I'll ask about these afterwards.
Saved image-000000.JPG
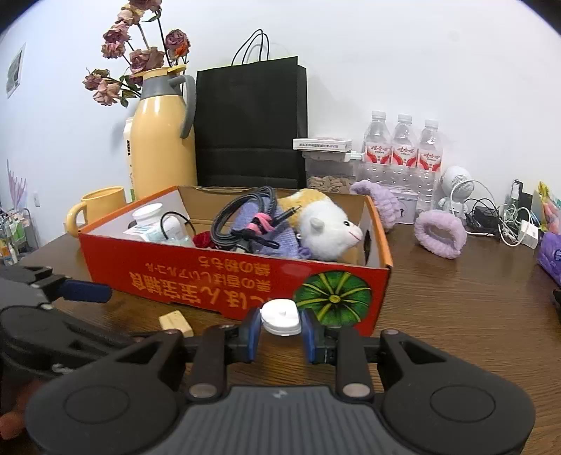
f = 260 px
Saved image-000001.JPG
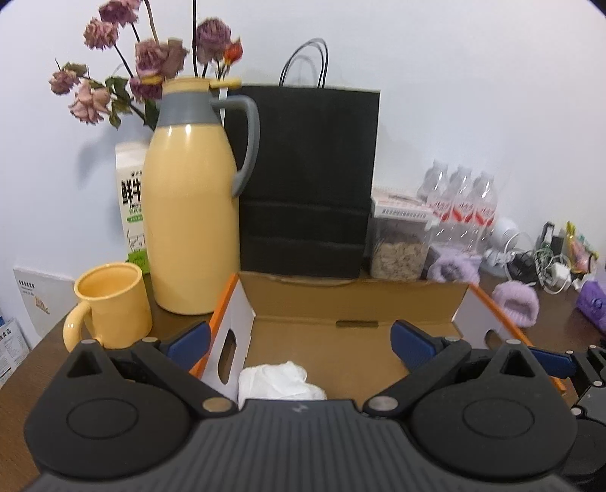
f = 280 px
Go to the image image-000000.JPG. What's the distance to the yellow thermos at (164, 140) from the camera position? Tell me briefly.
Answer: Around 410 millimeters.
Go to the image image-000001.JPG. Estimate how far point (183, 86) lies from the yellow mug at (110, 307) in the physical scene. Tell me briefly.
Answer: Roughly 268 millimeters in a straight line.
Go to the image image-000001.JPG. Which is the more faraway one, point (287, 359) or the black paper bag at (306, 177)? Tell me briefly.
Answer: I think the black paper bag at (306, 177).
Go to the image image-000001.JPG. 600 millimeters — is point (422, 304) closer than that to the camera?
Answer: yep
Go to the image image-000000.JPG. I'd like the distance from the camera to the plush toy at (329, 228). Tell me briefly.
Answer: Roughly 236 millimeters from the viewpoint.
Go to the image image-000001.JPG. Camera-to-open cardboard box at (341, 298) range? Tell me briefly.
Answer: Roughly 351 millimeters.
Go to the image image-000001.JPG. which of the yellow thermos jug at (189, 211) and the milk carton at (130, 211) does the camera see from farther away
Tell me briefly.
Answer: The milk carton is the farther one.
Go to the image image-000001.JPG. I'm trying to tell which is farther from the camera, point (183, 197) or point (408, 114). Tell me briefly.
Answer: Point (408, 114) is deeper.
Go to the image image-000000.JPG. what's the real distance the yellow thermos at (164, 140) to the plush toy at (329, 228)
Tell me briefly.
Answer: Looks like 360 millimeters.
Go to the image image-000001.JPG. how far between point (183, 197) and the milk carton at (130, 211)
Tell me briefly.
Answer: I'd say 169 millimeters.
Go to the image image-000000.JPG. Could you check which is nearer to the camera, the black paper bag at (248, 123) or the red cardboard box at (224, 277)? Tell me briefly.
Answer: The red cardboard box is in front.
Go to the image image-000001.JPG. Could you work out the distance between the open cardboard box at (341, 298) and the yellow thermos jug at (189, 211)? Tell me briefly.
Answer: Somewhere around 214 millimeters.
